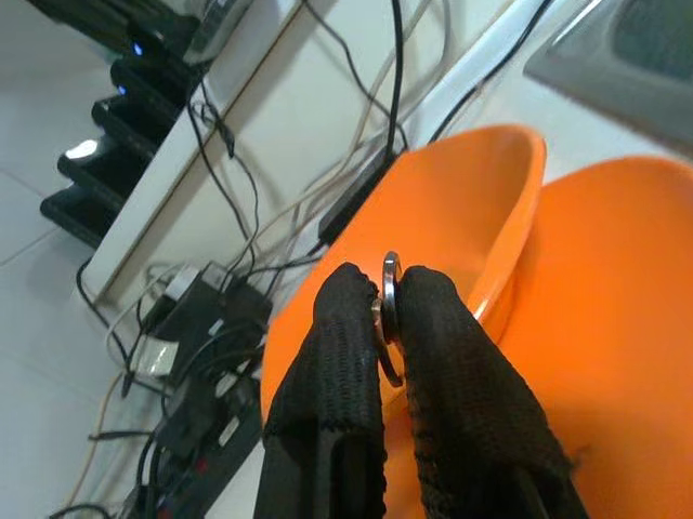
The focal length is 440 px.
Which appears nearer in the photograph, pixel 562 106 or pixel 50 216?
pixel 562 106

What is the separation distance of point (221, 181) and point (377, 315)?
0.541m

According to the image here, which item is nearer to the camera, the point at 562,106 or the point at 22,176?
the point at 562,106

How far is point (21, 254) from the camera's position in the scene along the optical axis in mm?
666

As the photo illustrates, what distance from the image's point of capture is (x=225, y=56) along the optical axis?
47.3cm

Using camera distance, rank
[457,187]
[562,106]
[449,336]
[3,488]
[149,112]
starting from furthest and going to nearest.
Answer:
[149,112] → [3,488] → [562,106] → [457,187] → [449,336]

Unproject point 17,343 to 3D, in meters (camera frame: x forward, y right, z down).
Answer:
(0.585, -0.448, 0.114)

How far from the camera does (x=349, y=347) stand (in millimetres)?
69

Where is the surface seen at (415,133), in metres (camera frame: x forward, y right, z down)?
(0.514, 0.077, -0.148)

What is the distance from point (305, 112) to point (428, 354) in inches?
19.56

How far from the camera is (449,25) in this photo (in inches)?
18.46

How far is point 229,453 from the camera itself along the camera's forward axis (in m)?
0.386

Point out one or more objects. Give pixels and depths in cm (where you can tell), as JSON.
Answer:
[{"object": "orange plastic bowl", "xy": [465, 216]}, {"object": "orange plate", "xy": [616, 325]}, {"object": "thin metal utensil", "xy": [389, 283], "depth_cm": 9.8}]

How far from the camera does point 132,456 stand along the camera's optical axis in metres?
0.573

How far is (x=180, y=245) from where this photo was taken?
2.111 ft

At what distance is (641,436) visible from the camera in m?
0.126

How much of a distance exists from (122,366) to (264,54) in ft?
1.474

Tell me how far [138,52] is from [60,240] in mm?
370
